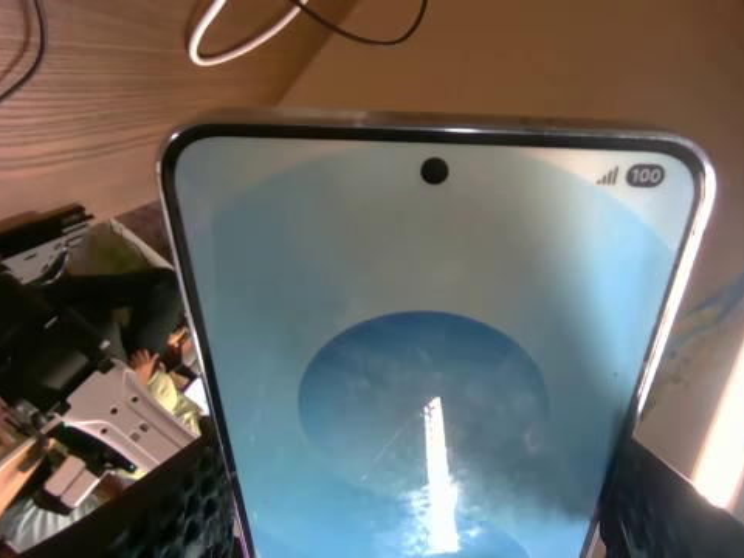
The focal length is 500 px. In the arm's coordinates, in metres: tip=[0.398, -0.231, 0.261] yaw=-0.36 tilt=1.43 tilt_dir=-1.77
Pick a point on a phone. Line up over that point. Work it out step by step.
Phone: pixel (431, 264)
Spot straight below the gripper: (415, 458)
Error right in the picture ≈ 0.032 m
Error up in the picture ≈ 0.015 m
Picture right, in the arm's axes = (cos(yaw), sin(yaw)) = (cos(-0.36), sin(-0.36)) = (0.936, -0.352)
Picture up, in the arm's axes = (-sin(yaw), cos(yaw)) = (0.352, 0.936)
Move = error right × picture right + error up × picture up = 0.032 × (0.936, -0.352) + 0.015 × (0.352, 0.936) = (0.035, 0.003) m
New position = tip + move = (0.398, -0.231) + (0.035, 0.003) = (0.433, -0.228) m
Length of the move = √(0.035² + 0.003²) = 0.035 m
Lined up before moving (within 0.02 m)? 0.035 ≥ 0.02, so no
